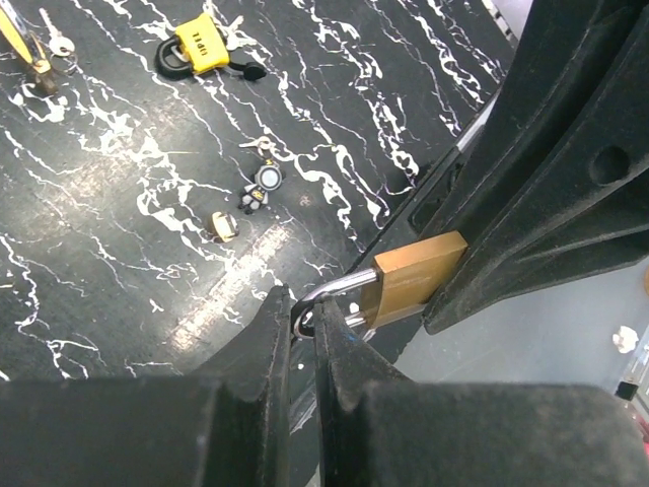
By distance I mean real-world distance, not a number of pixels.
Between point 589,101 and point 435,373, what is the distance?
0.502 meters

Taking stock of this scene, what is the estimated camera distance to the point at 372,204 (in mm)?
528

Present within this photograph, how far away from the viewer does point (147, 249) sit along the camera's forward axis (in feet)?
1.348

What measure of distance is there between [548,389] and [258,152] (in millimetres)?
453

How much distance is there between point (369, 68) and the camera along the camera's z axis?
0.534m

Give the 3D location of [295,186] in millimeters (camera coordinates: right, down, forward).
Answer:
(-32, -63, 483)

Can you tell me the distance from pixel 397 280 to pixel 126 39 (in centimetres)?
40.1

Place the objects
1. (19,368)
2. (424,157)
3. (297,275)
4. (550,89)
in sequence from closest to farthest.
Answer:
(550,89)
(19,368)
(297,275)
(424,157)

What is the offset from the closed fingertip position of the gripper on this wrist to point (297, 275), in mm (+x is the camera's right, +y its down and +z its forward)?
(-23, 16, 332)

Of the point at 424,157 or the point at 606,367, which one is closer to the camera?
the point at 424,157

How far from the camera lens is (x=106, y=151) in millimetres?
397

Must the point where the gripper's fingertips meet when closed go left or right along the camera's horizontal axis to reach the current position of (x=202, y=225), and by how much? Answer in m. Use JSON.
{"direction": "left", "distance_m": 0.115}

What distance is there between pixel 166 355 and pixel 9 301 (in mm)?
140

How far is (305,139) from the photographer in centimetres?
49.1

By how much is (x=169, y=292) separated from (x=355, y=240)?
8.47 inches

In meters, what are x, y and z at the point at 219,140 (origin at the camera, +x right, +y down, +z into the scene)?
(-0.108, -0.105, 0.446)

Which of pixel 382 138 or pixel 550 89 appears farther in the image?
pixel 382 138

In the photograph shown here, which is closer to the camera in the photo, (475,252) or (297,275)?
(475,252)

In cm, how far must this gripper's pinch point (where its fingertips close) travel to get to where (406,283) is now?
3.5

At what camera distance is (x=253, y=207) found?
17.87 inches

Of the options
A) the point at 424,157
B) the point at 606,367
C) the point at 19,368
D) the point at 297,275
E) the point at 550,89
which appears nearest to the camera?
the point at 550,89

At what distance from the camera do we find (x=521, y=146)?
125 millimetres

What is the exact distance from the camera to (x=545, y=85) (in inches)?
4.55

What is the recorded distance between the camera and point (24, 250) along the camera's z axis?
365 mm

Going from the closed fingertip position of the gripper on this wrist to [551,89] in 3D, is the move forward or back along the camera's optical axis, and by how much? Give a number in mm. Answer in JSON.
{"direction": "back", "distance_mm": 35}

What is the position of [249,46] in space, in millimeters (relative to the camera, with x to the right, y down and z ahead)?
(-80, -210, 464)

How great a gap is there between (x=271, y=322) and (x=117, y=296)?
1.112 ft
